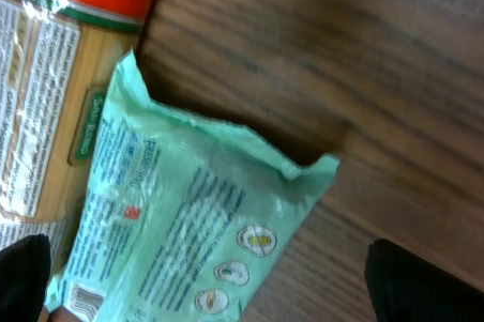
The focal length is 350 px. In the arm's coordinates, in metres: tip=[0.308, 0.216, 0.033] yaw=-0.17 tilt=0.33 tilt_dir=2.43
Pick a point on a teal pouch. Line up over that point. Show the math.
Teal pouch: at (199, 202)
Spot straight below the gripper: (224, 225)
Offset right in the image ≈ -0.008 m
Offset up in the image ≈ 0.007 m
Image right, in the arm's axes = (cos(yaw), sin(yaw)) = (cos(-0.17), sin(-0.17)) = (0.986, -0.169)
Image up, in the arm's axes = (-sin(yaw), cos(yaw)) = (0.169, 0.986)
Move = offset right × image right + offset up × image up = -0.008 × (0.986, -0.169) + 0.007 × (0.169, 0.986) = (-0.007, 0.008) m
Goal = tip + move = (0.308, 0.216) + (-0.007, 0.008) = (0.301, 0.224) m
Distance to move = √((-0.007)² + 0.008²) = 0.011 m
Lined up already (within 0.02 m)? 0.011 < 0.02, so yes
